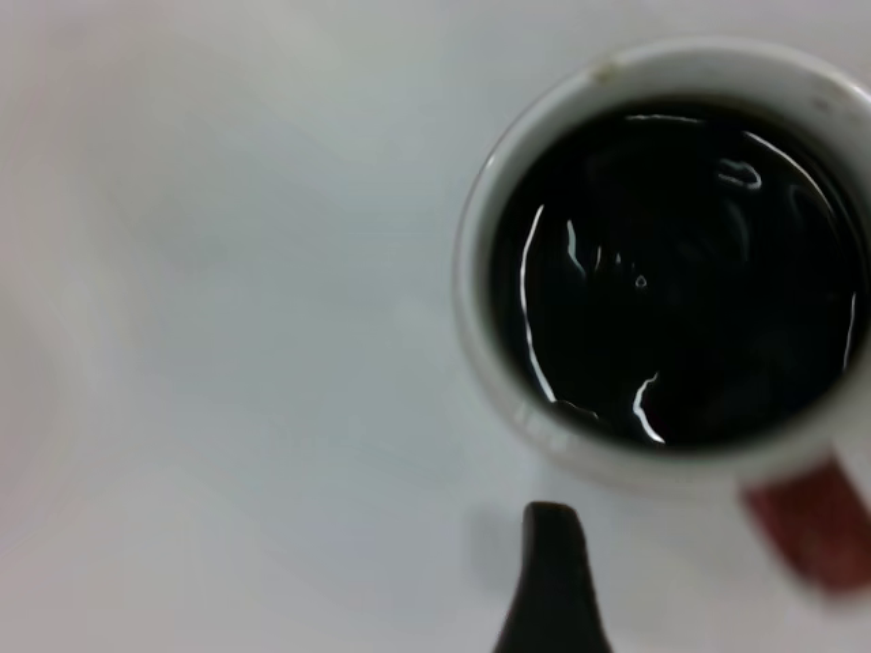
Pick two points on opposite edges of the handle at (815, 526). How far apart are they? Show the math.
Physical size ≈ 3.3 cm
Endpoints: (792, 479), (849, 592)
Apparent size = √((849 − 792)² + (592 − 479)²) = 127 px
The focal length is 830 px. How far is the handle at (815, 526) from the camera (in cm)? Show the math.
Distance = focal length × physical size / apparent size = 830 × 3.3 / 127 = 21.6 cm
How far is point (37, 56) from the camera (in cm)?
27.4
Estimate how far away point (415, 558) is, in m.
0.25
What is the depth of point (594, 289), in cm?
23.7
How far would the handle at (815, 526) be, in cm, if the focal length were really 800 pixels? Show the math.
Distance = focal length × physical size / apparent size = 800 × 3.3 / 127 = 20.8 cm
